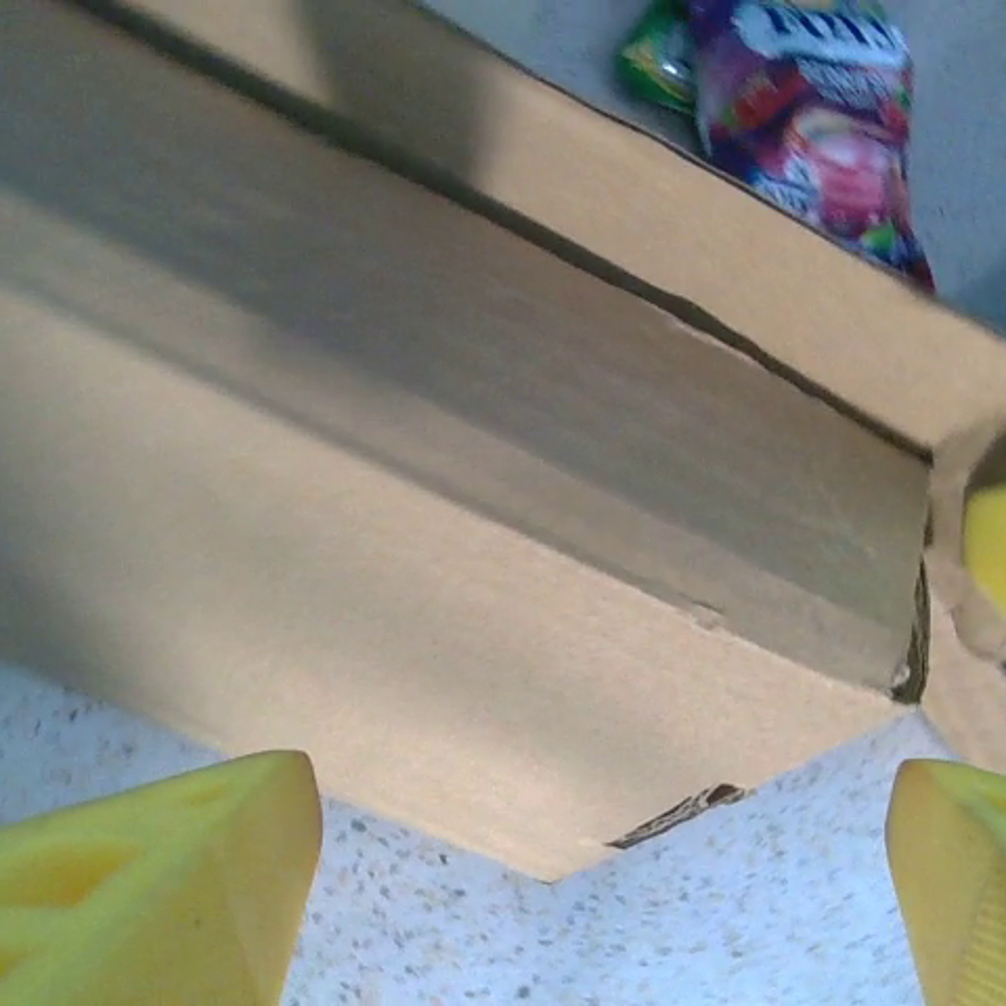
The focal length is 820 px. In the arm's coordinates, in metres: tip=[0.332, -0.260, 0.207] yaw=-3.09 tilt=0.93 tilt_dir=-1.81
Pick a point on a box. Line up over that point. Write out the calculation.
Box: at (462, 455)
Where the gripper would land: (387, 830)
Error right in the picture: about -0.016 m, after correcting for the viewing angle (in raw pixels, the point is right of the landing spot)
Error up in the picture: about 0.050 m
Picture right, in the arm's axes = (cos(yaw), sin(yaw)) = (cos(-3.09), sin(-3.09)) = (-0.999, -0.052)
Picture up, in the arm's axes = (-sin(yaw), cos(yaw)) = (0.052, -0.999)
Move = error right * picture right + error up * picture up = -0.016 * (-0.999, -0.052) + 0.050 * (0.052, -0.999) = (0.019, -0.049) m
Target = tip + move = (0.332, -0.260) + (0.019, -0.049) = (0.351, -0.309) m
Length of the move = sqrt(0.019^2 + (-0.049)^2) = 0.053 m
Lined up already (within 0.02 m)? 0.053 >= 0.02, so no
